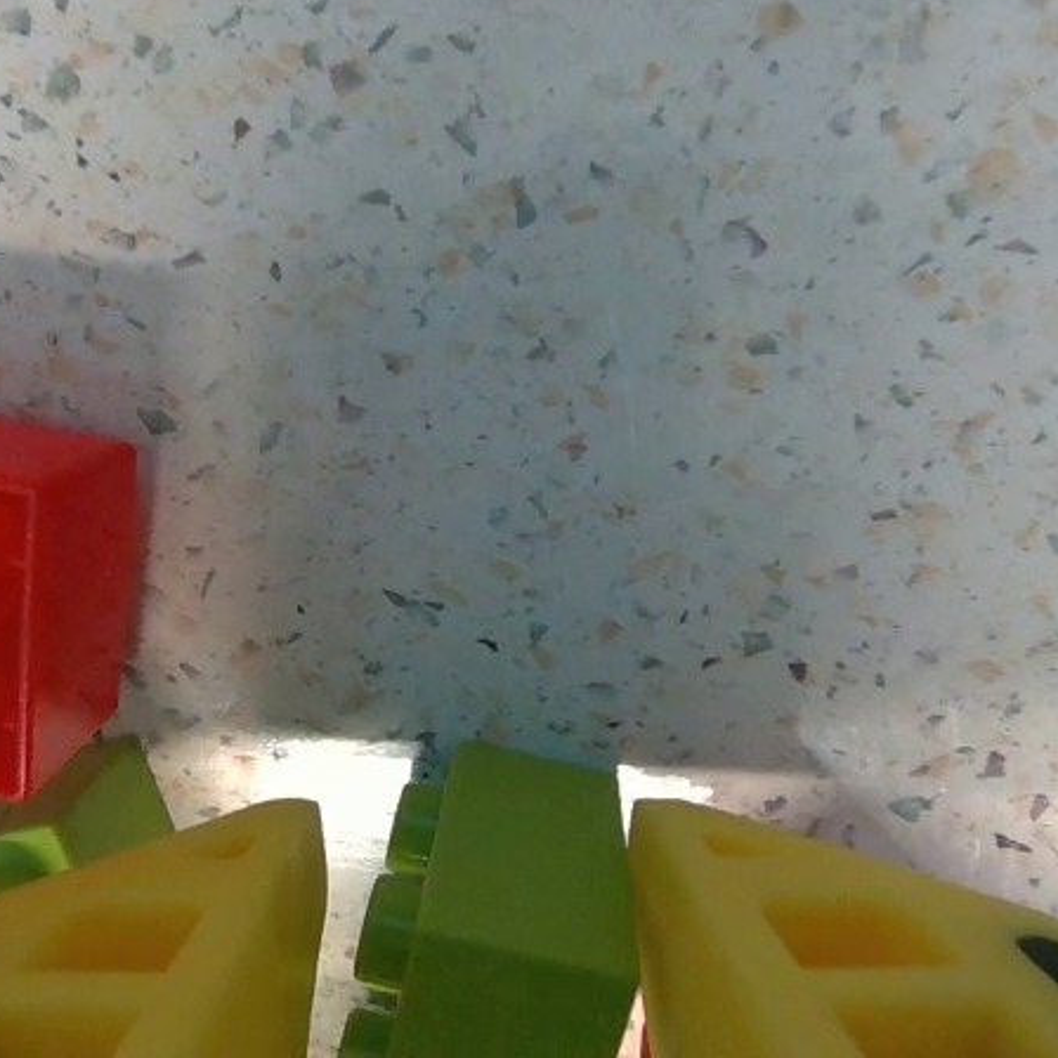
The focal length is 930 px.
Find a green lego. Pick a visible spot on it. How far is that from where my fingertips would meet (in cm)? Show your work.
Where the fingertips would meet: at (475, 844), depth: about 9.3 cm
Green lego: at (497, 938), depth: about 8.0 cm
Ahead = object depth - fingertip depth = 8.0 - 9.3 = -1.3 cm
Right of the fingertips: about 0.2 cm
Down from the fingertips: about 0.3 cm
Total distance = sqrt(ahead^2 + right^2 + down^2) = sqrt((-1.3)^2 + 0.2^2 + 0.3^2) = 1.3 cm
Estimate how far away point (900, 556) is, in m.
0.096
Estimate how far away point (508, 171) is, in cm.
9.0
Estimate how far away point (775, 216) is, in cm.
8.9
